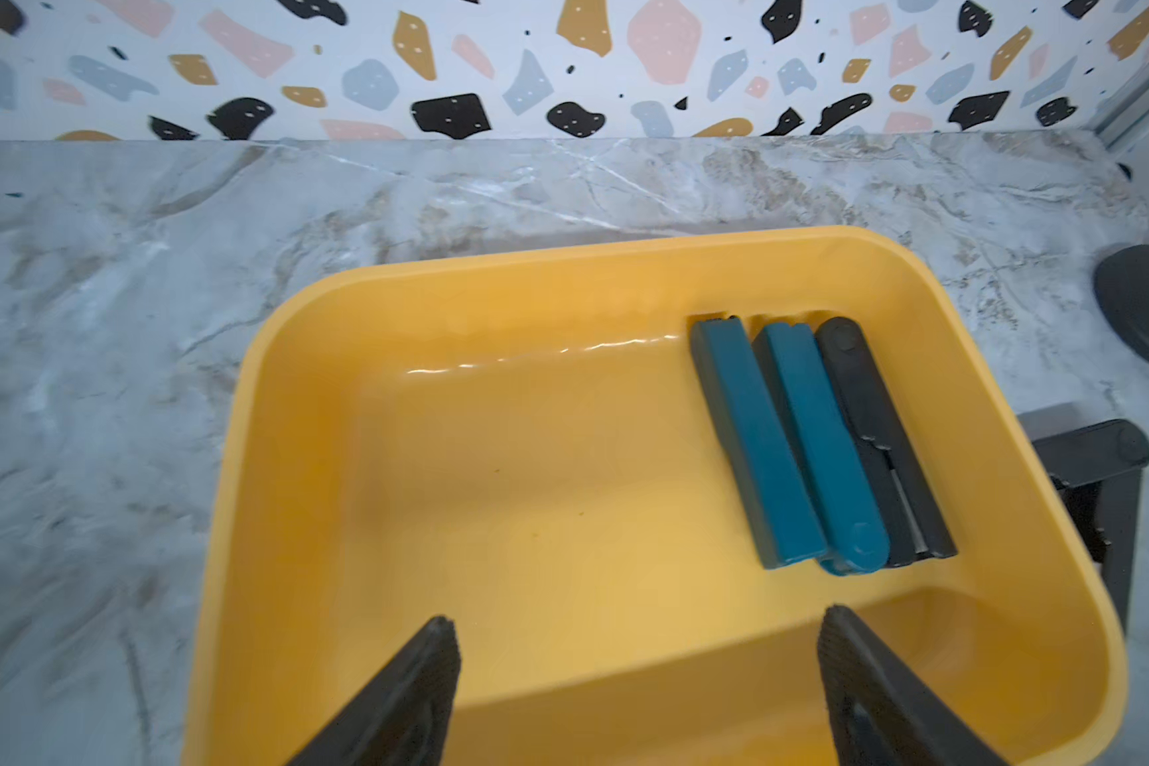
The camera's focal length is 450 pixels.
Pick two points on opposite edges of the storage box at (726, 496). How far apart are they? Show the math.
Actual span ≈ 35.0 cm
Opposite edges: (217, 496), (1056, 496)
Span in the image = 1056 − 217 = 839 px
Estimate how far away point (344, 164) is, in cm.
32.4
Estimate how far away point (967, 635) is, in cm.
23.1
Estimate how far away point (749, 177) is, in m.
0.36
